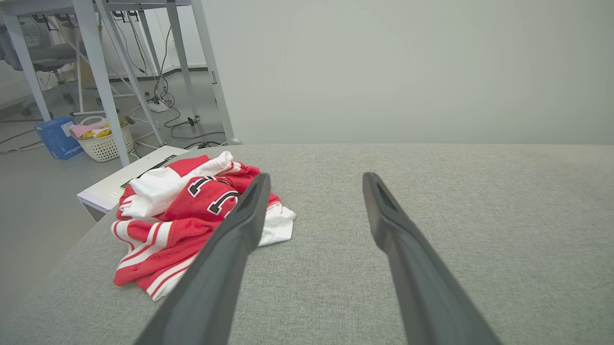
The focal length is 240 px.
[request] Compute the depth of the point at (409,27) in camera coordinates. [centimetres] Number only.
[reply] 51.7
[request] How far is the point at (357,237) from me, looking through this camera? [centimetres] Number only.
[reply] 26.2
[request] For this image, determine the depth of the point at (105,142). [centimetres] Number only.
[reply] 113.1
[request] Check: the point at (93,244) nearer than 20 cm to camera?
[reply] no
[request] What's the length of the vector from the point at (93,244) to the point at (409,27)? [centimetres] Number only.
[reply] 69.4
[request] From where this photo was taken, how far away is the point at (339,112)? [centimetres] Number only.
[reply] 65.4
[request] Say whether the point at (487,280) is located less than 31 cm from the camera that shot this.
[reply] yes
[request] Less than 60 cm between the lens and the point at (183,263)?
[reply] yes
